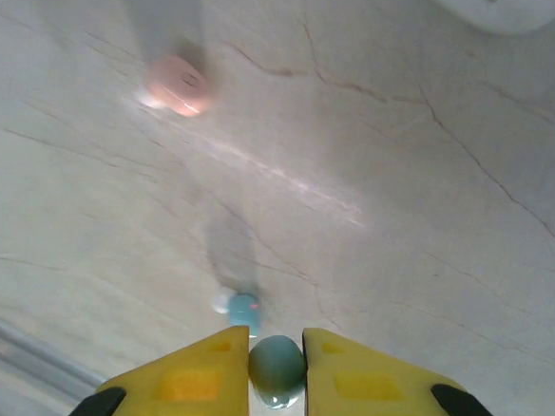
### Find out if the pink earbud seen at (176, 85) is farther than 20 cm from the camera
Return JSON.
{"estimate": false}

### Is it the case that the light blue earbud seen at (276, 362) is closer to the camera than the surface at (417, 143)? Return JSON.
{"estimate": true}

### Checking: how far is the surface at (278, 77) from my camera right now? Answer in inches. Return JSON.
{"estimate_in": 4.9}

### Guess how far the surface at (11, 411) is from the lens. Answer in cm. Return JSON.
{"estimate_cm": 32.1}

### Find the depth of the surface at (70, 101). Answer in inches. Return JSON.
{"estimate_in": 6.0}

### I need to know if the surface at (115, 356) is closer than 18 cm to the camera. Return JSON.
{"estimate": false}

